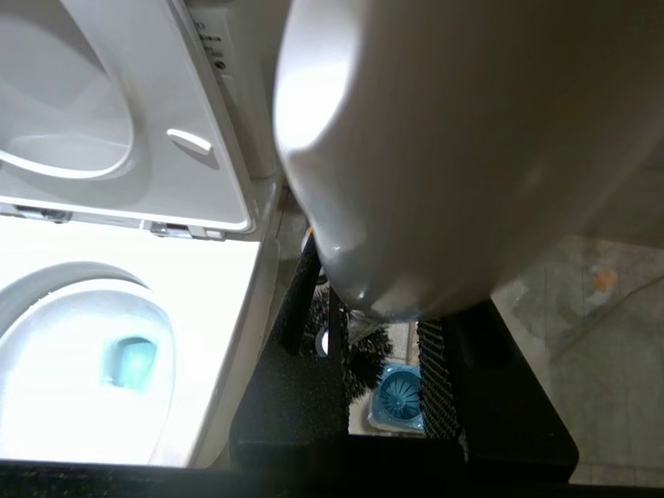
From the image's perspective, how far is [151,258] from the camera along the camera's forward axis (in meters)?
0.581

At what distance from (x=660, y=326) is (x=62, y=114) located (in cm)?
113.6

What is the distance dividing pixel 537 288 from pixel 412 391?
1.359 ft

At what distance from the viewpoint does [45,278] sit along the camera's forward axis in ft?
1.941

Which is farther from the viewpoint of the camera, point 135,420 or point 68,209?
point 135,420

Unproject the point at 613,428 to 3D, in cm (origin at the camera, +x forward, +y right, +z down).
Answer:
(85.3, 54.7, 34.8)

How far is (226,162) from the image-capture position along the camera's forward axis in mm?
449

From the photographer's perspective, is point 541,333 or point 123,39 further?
point 541,333

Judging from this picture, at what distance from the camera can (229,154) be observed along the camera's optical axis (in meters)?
0.442

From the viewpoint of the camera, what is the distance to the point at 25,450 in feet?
1.966

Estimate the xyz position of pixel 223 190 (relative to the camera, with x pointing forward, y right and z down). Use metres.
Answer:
(0.491, -0.119, -0.064)

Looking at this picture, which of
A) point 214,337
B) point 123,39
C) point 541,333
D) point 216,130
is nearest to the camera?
point 123,39

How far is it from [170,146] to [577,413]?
0.879 meters

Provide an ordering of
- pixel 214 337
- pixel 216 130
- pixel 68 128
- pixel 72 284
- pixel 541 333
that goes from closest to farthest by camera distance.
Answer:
pixel 216 130, pixel 68 128, pixel 214 337, pixel 72 284, pixel 541 333

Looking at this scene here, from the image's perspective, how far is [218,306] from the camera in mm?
558

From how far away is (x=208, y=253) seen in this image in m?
0.586

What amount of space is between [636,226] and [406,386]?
0.617 m

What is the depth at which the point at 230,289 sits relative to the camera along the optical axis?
22.29 inches

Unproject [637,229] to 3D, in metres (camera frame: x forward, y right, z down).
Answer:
(0.944, 0.654, -0.041)

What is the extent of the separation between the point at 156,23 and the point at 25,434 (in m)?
0.580

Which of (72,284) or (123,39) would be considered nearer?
(123,39)

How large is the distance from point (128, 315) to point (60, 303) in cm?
9.3

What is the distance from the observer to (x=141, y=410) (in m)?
0.664
